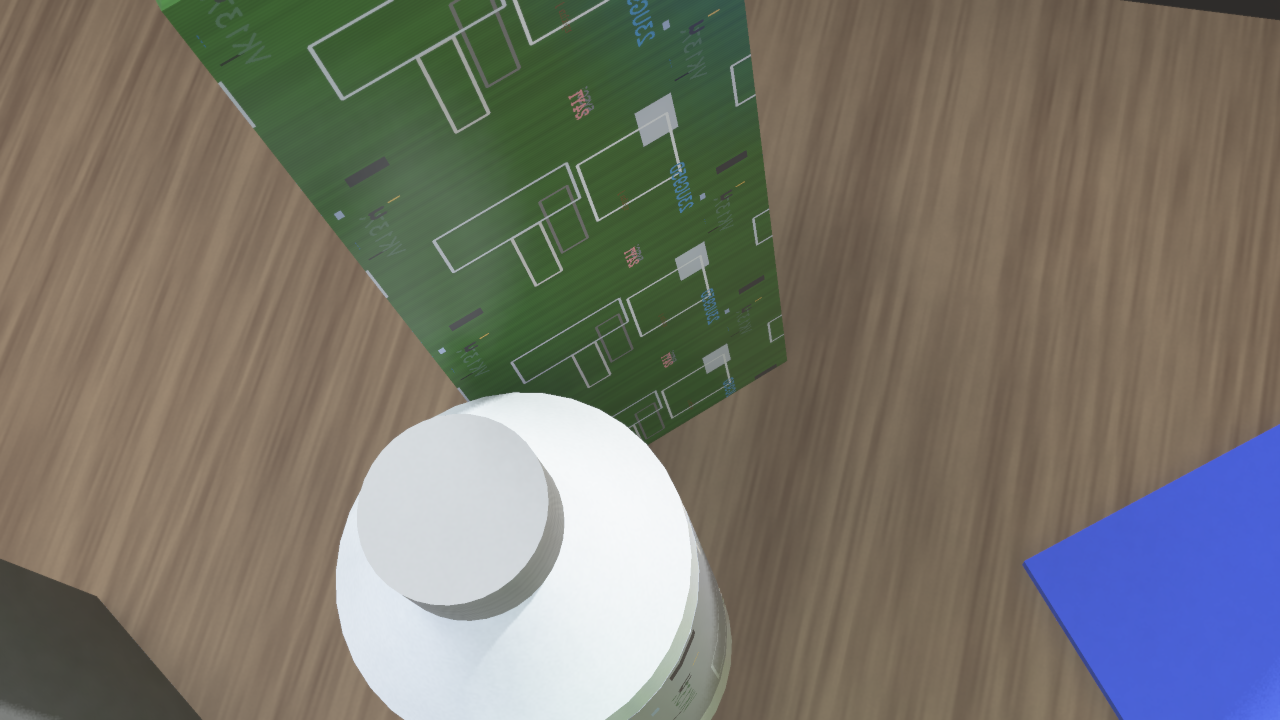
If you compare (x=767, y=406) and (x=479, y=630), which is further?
(x=767, y=406)

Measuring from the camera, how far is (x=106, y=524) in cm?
36.5

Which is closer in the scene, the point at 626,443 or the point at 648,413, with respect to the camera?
the point at 626,443

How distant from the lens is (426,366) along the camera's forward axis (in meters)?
0.369

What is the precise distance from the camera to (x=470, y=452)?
0.217m

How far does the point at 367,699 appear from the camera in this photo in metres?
0.340

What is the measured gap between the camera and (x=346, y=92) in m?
0.180

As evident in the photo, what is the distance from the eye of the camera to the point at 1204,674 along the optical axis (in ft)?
1.022

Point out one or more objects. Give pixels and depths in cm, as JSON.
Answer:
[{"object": "bottle", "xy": [529, 572], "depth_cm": 21.3}]

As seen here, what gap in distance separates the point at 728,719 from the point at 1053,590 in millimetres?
80

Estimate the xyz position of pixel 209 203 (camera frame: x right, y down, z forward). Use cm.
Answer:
(-12.1, -4.4, 39.5)

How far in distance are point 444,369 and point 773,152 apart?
14.9cm

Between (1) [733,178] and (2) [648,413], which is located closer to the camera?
(1) [733,178]

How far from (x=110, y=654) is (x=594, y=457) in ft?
0.493

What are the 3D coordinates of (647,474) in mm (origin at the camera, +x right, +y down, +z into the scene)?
(1, 20, 249)

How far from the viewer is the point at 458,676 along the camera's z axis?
232 mm

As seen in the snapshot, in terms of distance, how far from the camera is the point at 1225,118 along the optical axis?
362 millimetres

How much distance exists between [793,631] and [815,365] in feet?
0.219
